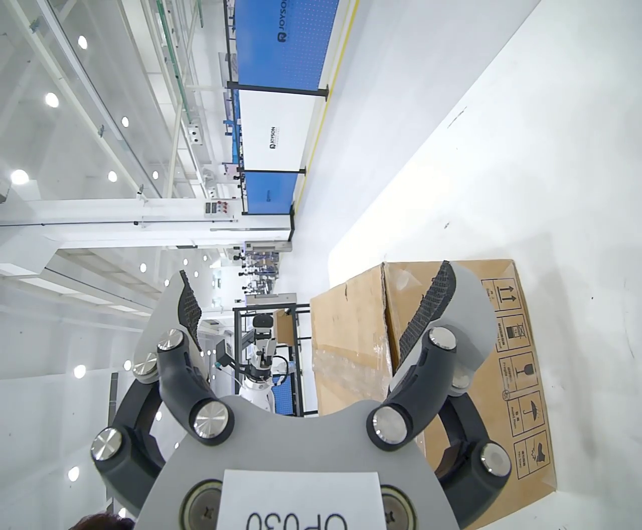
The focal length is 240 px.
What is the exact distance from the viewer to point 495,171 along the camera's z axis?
0.27 m

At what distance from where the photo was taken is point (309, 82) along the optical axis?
8.742 feet

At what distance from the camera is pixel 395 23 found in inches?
57.81

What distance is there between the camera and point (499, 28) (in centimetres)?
81.7

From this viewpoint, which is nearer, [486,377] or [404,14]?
[486,377]

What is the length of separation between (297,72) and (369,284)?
9.999 ft

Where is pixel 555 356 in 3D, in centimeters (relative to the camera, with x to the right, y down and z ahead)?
(23.7, 9.9, 21.2)

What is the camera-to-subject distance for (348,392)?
31.8 centimetres

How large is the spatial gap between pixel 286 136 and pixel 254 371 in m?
3.32

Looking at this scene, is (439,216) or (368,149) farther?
(368,149)

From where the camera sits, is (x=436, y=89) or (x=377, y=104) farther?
(x=377, y=104)

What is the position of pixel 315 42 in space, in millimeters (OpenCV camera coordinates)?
(39, -2118, 2305)

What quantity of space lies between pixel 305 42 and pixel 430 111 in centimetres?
182.8

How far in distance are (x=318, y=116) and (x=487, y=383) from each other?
3.53m

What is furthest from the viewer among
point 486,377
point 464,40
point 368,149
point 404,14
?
point 368,149

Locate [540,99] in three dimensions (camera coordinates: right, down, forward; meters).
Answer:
(0.230, -0.155, 0.216)

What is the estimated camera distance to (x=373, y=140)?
1.88 metres

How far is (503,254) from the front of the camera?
26.6 centimetres

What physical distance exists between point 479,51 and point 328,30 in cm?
193.4

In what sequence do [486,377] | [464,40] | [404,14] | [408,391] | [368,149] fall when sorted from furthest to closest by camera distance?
1. [368,149]
2. [404,14]
3. [464,40]
4. [486,377]
5. [408,391]

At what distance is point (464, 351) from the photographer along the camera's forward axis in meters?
0.07

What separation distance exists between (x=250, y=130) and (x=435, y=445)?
3569mm

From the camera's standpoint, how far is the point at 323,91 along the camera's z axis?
278.0 centimetres
